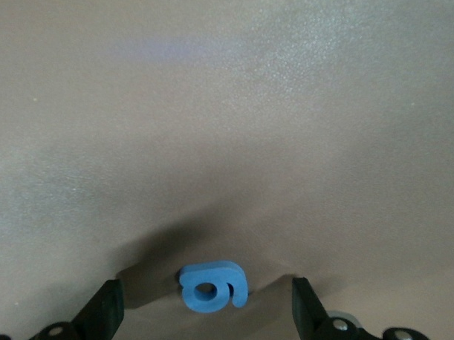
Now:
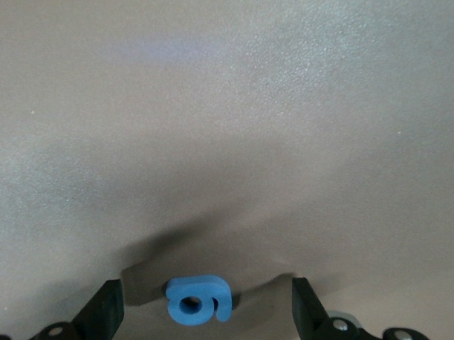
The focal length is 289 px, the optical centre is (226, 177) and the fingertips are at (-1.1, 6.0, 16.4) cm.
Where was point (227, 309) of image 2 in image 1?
[243, 294]
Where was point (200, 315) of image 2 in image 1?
[216, 301]
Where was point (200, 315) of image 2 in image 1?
[215, 302]
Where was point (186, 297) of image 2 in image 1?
[200, 283]
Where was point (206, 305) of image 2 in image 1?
[222, 291]
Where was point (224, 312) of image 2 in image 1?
[240, 297]
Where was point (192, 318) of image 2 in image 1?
[207, 305]
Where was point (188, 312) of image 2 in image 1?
[203, 299]
